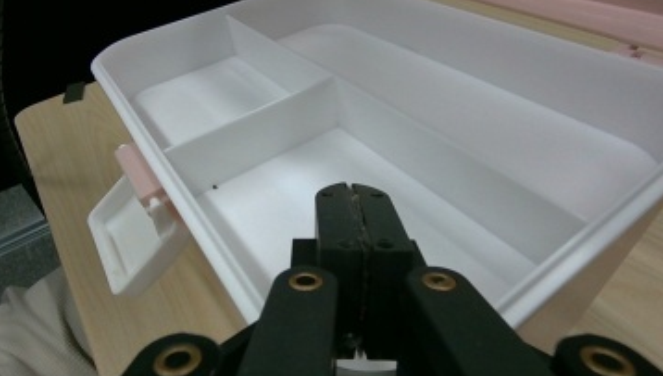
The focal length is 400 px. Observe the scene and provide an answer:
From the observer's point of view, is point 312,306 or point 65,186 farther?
point 65,186

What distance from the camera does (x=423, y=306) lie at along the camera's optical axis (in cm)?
6.5

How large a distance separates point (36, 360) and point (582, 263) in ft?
1.103

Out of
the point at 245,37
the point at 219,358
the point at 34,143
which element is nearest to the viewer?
the point at 219,358

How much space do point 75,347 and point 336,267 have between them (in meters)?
0.298

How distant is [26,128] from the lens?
1.334 ft

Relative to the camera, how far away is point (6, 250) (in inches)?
44.09

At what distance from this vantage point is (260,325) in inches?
2.34

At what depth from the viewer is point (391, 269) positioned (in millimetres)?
77

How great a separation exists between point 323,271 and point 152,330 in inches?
7.58

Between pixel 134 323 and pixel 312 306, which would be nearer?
pixel 312 306

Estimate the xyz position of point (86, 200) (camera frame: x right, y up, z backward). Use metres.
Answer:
(-0.198, -0.010, -0.315)

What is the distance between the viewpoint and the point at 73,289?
0.815 ft

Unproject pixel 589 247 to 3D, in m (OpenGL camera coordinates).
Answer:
(0.055, -0.013, -0.088)

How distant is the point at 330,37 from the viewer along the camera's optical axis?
257 millimetres

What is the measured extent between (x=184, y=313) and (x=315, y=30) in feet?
0.638

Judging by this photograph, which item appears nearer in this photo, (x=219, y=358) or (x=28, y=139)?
(x=219, y=358)

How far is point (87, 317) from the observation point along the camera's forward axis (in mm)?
232

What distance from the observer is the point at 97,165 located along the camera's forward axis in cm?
35.0

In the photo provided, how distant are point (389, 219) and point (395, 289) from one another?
17mm

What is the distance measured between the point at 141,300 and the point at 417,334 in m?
0.220

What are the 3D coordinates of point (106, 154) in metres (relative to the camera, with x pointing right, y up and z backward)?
(-0.207, 0.031, -0.361)

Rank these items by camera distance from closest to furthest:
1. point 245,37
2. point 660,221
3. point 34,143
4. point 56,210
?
point 245,37
point 660,221
point 56,210
point 34,143
